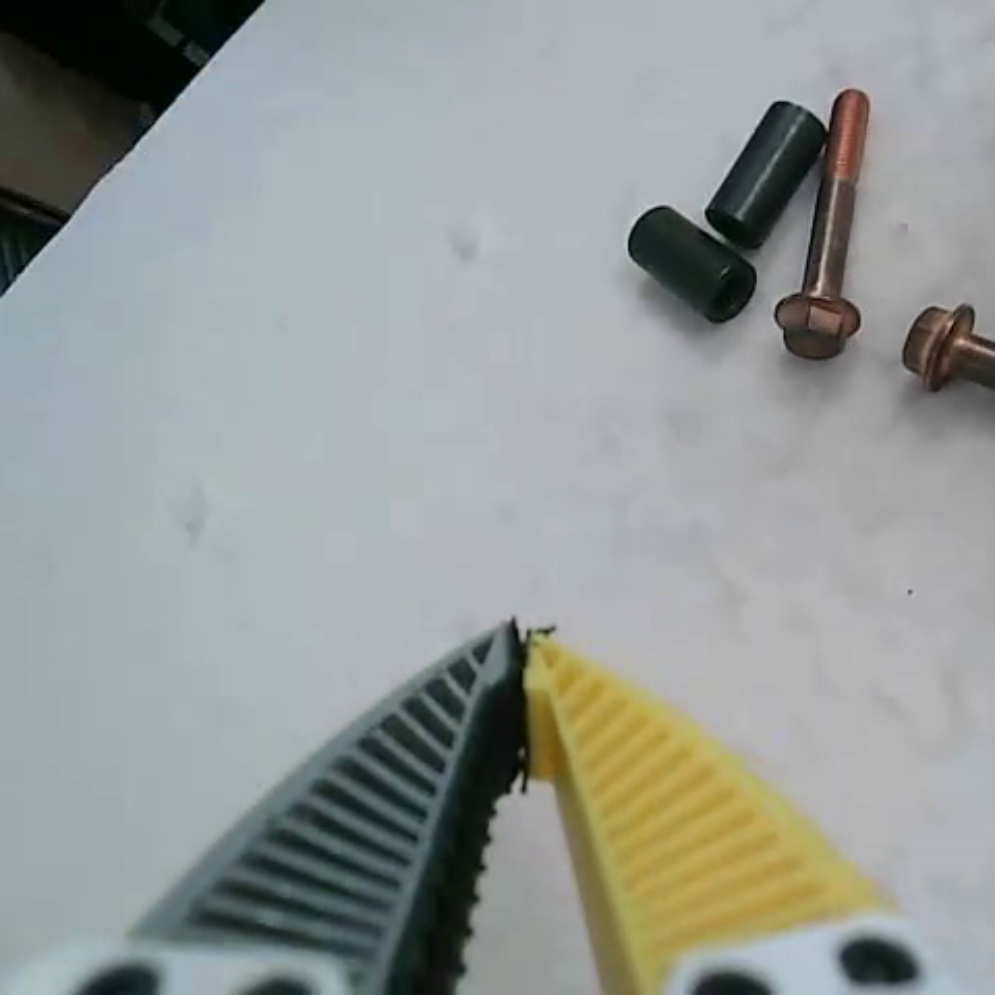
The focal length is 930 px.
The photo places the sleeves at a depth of 10.1in.
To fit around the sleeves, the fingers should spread 0.7in.
